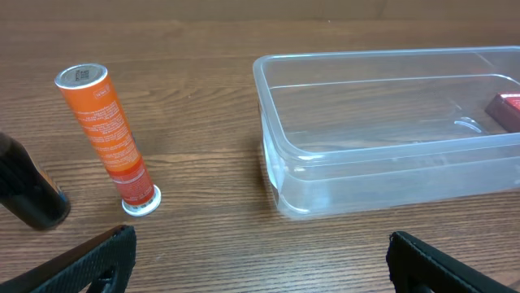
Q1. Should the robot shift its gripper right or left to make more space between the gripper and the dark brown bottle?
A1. right

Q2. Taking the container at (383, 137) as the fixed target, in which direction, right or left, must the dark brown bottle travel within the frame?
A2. right

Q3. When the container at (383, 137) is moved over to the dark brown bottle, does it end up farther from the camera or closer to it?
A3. closer

